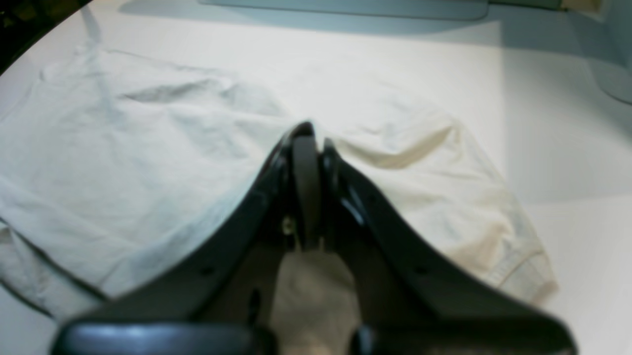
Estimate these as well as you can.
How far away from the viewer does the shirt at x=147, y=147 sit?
Depth: 0.308 meters.

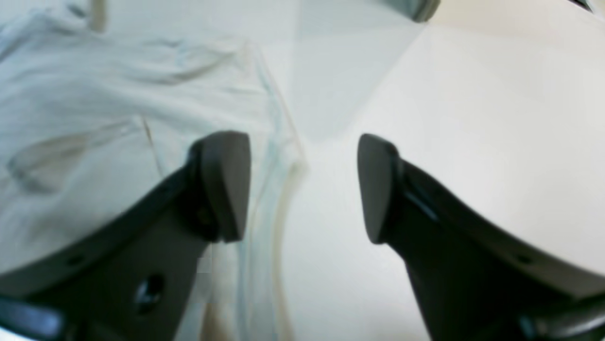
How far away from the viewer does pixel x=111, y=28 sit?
Depth: 0.318 meters.

